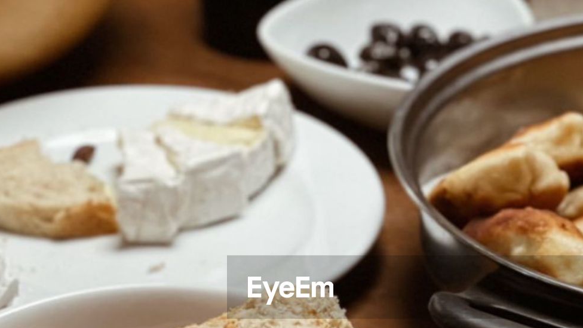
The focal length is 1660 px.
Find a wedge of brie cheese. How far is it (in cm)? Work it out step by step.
Position in the image: (202, 161)
Endpoints: (118, 220), (290, 103)
Size in the image = √((290 - 118)² + (220 - 103)²) = 208 px
Real size ≈ 11.0 cm
Depth = focal length · real size / size in the image = 1660 · 11.0 / 208 = 87.8 cm
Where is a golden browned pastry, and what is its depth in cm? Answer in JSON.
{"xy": [540, 244], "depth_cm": 71.8}
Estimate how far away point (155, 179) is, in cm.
85.2
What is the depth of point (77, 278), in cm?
81.3
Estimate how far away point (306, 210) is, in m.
0.88
